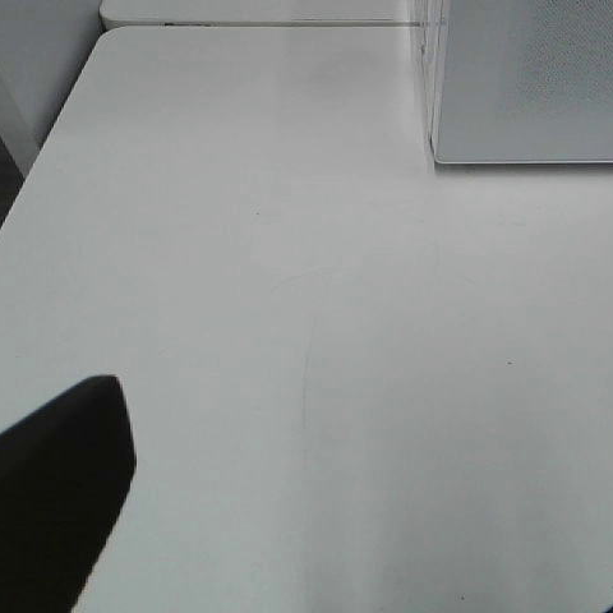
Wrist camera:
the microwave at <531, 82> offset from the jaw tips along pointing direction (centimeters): 39.2
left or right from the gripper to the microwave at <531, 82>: right
